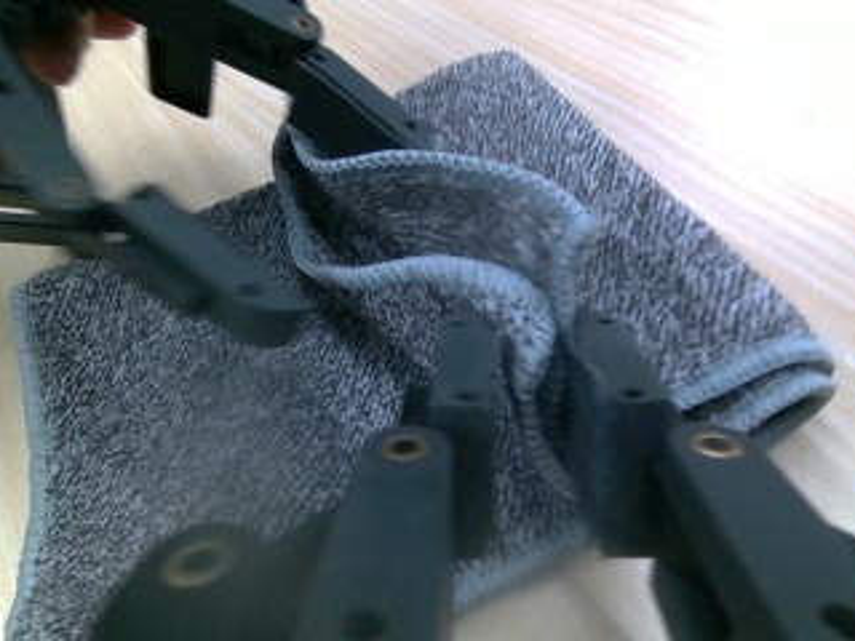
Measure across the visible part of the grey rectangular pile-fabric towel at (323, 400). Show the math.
Real span ≈ 17.5 cm
Endpoints: (22, 570), (678, 200)
Span in the image = √((678 - 22)² + (570 - 200)²) = 753 px
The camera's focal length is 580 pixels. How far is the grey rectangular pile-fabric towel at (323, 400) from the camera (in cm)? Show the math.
Distance = focal length × real span / span in the image = 580 × 17.5 / 753 = 13.5 cm
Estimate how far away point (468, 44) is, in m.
0.24
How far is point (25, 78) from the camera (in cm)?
10.9
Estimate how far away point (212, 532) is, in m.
0.06
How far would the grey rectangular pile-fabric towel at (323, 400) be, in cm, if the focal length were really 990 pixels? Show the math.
Distance = focal length × real span / span in the image = 990 × 17.5 / 753 = 23.0 cm
